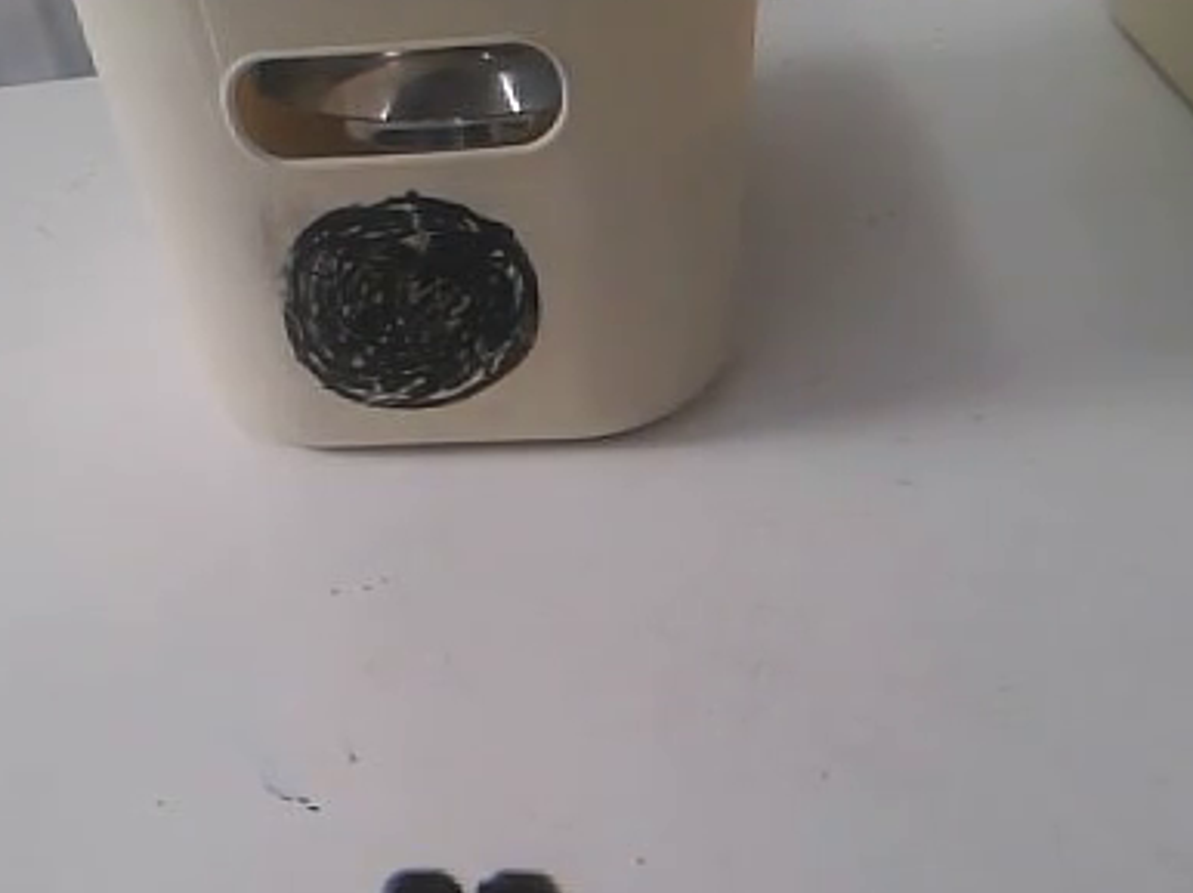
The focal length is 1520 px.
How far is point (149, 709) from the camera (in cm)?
36.1
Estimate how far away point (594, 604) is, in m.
0.372
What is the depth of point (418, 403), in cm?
41.5
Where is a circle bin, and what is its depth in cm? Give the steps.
Pixel: (437, 165)
Endpoints: (140, 176), (743, 176)
Size in the image = 743 − 140 = 603 px
Actual size ≈ 15.4 cm
Distance = focal length × actual size ÷ size in the image = 1520 × 15.4 ÷ 603 = 38.8 cm
